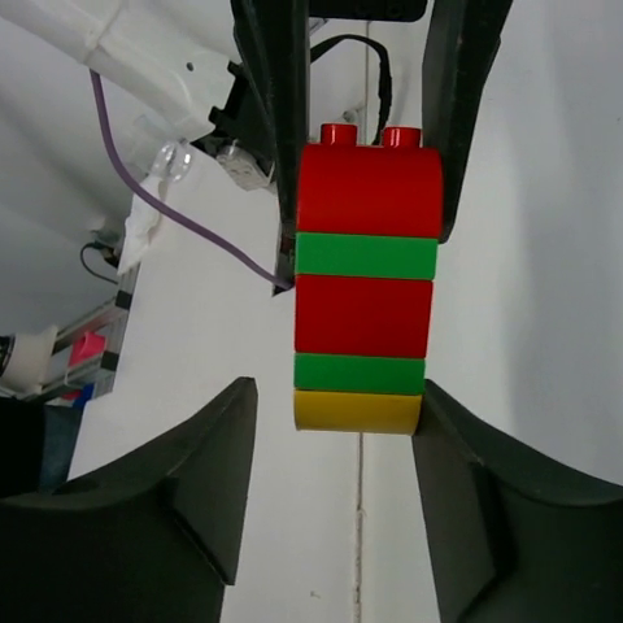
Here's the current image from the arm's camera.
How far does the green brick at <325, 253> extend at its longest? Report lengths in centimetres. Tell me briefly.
Taking its longest dimension, the green brick at <325, 253> measures about 3.1 centimeters.

